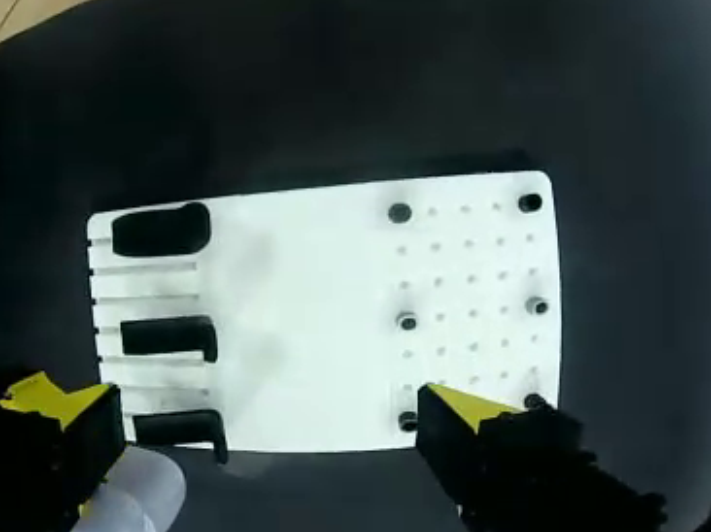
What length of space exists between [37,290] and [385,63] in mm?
294

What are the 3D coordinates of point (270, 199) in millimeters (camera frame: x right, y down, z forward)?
(-48, -39, 231)

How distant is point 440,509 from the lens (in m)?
0.240

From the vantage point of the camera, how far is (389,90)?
0.236 metres

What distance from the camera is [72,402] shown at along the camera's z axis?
7.6cm

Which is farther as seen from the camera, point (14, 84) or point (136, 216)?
point (14, 84)

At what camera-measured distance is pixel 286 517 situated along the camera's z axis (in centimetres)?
24.0

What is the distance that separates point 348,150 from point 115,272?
16.6 cm

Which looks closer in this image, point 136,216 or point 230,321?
point 136,216

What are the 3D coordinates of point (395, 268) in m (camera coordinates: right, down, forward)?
(0.022, 0.002, 0.231)

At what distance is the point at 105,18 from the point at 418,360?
33.6 centimetres

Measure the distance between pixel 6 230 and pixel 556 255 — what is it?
1.297ft

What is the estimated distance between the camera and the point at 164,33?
235 millimetres

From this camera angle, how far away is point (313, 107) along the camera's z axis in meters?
0.236

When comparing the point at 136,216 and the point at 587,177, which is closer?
the point at 136,216

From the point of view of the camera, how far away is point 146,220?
20.7 cm

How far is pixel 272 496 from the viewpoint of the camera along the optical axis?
240 mm

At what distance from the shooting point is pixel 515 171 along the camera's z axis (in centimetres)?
23.1

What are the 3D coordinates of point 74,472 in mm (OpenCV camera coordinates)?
(-57, 46, 64)

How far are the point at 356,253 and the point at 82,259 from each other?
0.186 metres

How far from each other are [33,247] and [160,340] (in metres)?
0.141
